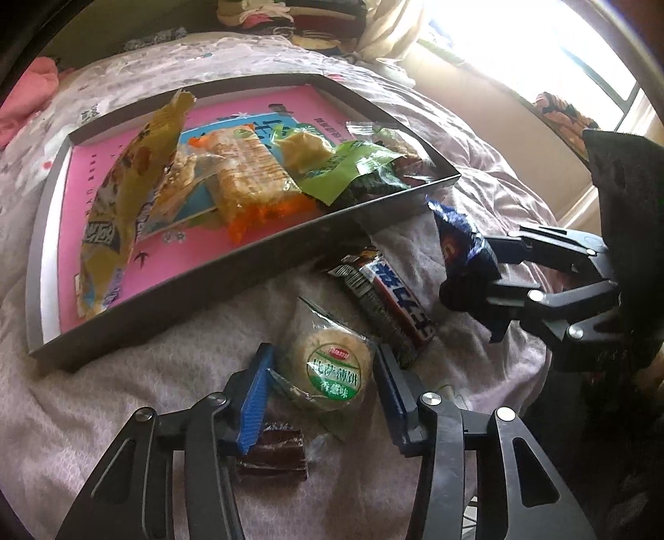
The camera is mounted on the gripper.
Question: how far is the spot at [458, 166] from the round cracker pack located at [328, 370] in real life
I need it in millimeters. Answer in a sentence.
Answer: The real-world distance between the round cracker pack located at [328, 370] and the spot at [458, 166] is approximately 318 mm.

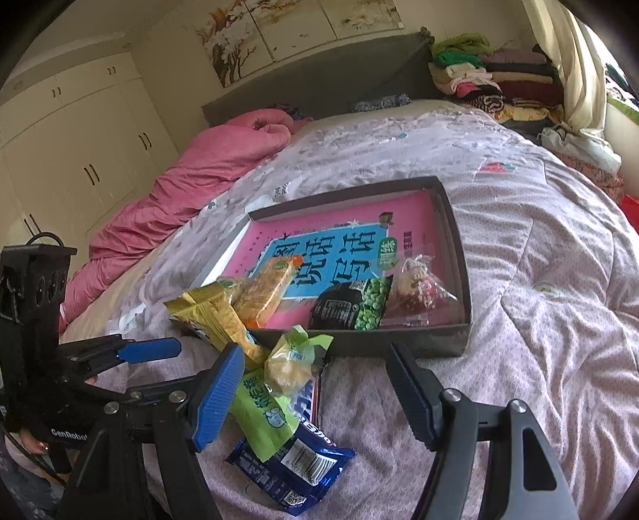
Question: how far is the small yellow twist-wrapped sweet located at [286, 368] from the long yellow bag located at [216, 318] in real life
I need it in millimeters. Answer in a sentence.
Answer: The real-world distance between the long yellow bag located at [216, 318] and the small yellow twist-wrapped sweet located at [286, 368] is approximately 54 mm.

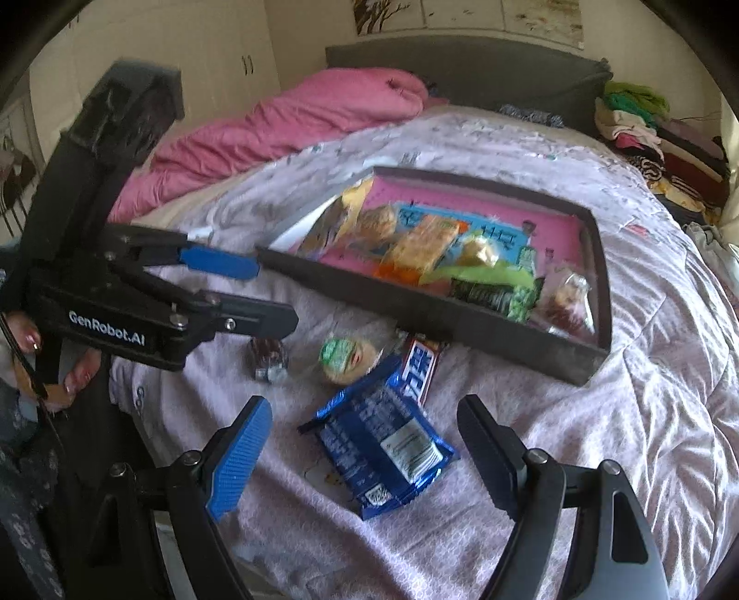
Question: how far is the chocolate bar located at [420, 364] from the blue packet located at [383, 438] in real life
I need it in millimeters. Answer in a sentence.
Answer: The real-world distance between the blue packet located at [383, 438] and the chocolate bar located at [420, 364] is approximately 55 mm.

